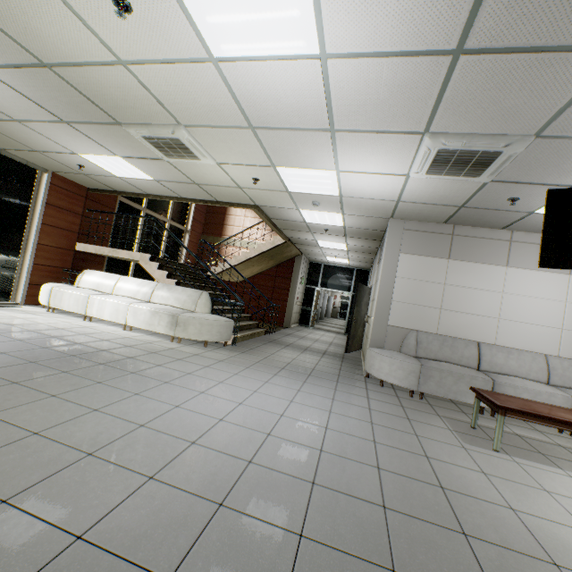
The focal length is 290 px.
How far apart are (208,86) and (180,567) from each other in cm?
373

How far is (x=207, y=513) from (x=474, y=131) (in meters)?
3.93

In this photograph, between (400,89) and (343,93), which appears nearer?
(400,89)

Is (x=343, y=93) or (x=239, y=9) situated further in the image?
(x=343, y=93)

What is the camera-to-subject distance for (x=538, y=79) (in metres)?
2.20

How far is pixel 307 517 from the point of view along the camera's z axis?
1.75 m

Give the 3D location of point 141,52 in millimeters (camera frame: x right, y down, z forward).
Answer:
(-1332, -2156, 2639)

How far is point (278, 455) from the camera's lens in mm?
2377

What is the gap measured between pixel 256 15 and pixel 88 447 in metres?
3.35

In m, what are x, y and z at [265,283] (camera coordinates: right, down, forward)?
(-0.90, -0.10, 12.80)

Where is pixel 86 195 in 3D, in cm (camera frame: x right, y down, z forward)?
(-551, -250, 789)

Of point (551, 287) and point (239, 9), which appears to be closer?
point (239, 9)

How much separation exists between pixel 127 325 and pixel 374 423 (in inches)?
226

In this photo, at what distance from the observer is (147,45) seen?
254 cm

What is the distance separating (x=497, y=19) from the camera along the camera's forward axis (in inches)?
71.9

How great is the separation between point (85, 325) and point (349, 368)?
5.60 metres

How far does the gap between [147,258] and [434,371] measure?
684cm

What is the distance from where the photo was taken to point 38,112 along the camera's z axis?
411 centimetres

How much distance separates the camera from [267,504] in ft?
5.91

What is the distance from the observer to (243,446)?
242cm

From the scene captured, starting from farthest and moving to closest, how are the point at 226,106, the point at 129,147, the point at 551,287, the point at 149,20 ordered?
1. the point at 551,287
2. the point at 129,147
3. the point at 226,106
4. the point at 149,20

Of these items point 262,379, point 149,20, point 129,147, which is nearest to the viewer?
point 149,20

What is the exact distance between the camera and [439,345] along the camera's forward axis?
538cm
